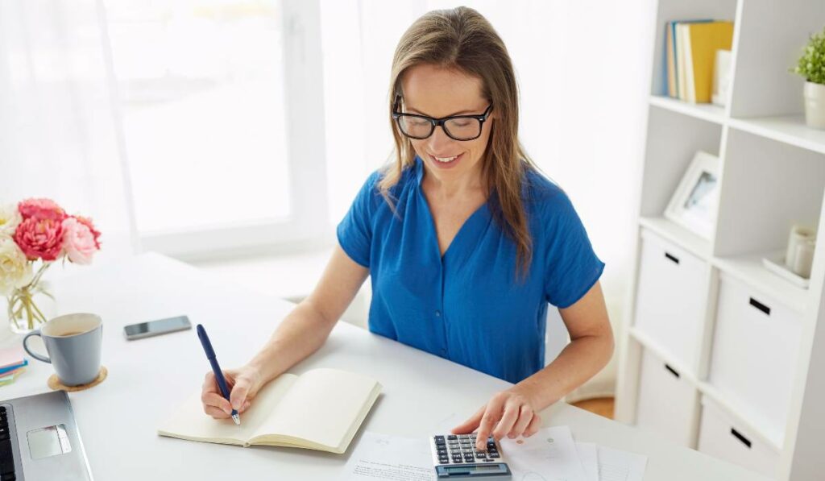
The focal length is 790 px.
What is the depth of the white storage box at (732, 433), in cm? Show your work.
Edges: (700, 415), (776, 473)
True span across the line of sight ≈ 24.4 cm
Span in the image = √((776 − 700)² + (473 − 415)²) = 96 px
Distance from the camera = focal length × true span ÷ span in the image = 790 × 24.4 ÷ 96 = 200.8 cm
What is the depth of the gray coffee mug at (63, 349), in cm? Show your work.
Edges: (22, 345), (101, 345)
True span across the line of sight ≈ 13.6 cm
Span in the image = 101 − 22 = 79 px
Distance from the camera = focal length × true span ÷ span in the image = 790 × 13.6 ÷ 79 = 136.0 cm
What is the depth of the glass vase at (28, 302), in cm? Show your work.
Edges: (38, 266), (37, 329)
True span across the line of sight ≈ 12.5 cm
Span in the image = √((38 − 37)² + (329 − 266)²) = 63 px
Distance from the camera = focal length × true span ÷ span in the image = 790 × 12.5 ÷ 63 = 156.7 cm
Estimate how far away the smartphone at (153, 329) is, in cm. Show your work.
Edges: (123, 334), (191, 321)
True span across the line of sight ≈ 13.8 cm
Span in the image = √((191 − 123)² + (334 − 321)²) = 69 px
Distance from the camera = focal length × true span ÷ span in the image = 790 × 13.8 ÷ 69 = 158.0 cm
